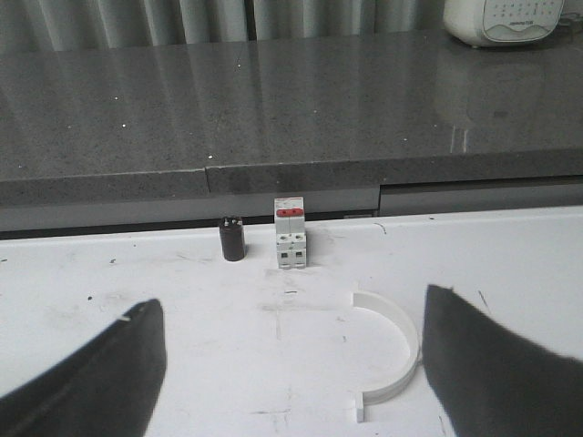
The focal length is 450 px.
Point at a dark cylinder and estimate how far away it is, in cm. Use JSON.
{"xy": [230, 225], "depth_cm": 53.6}
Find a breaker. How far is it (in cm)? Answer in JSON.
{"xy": [288, 216], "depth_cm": 51.7}
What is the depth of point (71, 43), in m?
1.104
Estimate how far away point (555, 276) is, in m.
0.509
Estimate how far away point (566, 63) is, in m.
0.808
